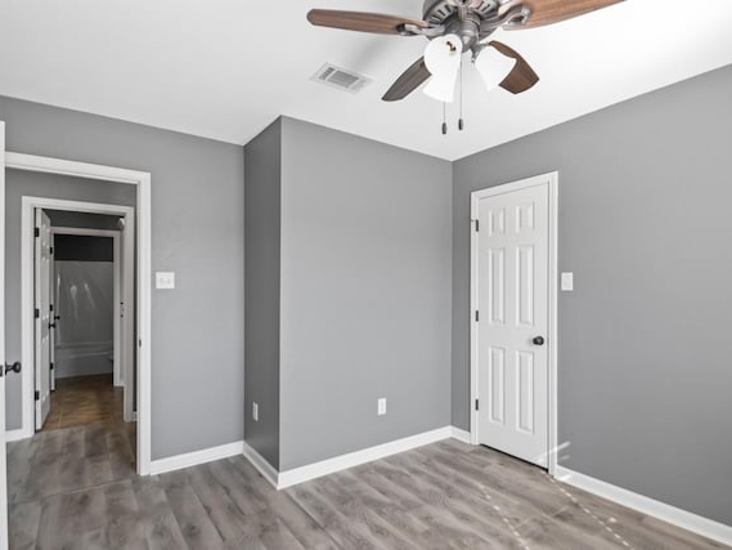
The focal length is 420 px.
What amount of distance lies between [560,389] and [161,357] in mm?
2897

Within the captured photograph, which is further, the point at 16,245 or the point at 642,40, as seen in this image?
the point at 16,245

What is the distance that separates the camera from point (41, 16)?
73.6 inches

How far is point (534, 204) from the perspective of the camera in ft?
10.4

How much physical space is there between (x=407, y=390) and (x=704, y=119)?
8.86 feet

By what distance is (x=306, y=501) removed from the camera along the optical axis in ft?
8.82

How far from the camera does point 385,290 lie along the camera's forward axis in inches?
137

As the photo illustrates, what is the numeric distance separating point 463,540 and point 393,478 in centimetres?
80

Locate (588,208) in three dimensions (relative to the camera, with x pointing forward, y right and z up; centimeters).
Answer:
(287, 151, 45)

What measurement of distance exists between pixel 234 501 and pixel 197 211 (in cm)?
208

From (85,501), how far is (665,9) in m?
4.05

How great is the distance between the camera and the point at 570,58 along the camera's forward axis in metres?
2.19

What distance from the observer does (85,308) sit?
675 centimetres

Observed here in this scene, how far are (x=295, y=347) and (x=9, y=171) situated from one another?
2887 millimetres

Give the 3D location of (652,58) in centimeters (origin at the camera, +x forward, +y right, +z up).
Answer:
(219, 149, 112)

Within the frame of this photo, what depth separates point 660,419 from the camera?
8.17 feet

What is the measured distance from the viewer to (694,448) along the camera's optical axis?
2.35 meters

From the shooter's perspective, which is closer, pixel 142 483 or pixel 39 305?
pixel 142 483

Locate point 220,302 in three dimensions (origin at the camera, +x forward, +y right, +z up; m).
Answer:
(3.38, -1.16, -0.22)

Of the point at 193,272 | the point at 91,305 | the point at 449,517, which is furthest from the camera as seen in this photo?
the point at 91,305

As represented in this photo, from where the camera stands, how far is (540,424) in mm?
3109

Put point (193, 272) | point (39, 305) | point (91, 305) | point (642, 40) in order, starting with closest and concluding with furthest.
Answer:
1. point (642, 40)
2. point (193, 272)
3. point (39, 305)
4. point (91, 305)

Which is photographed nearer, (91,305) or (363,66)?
(363,66)
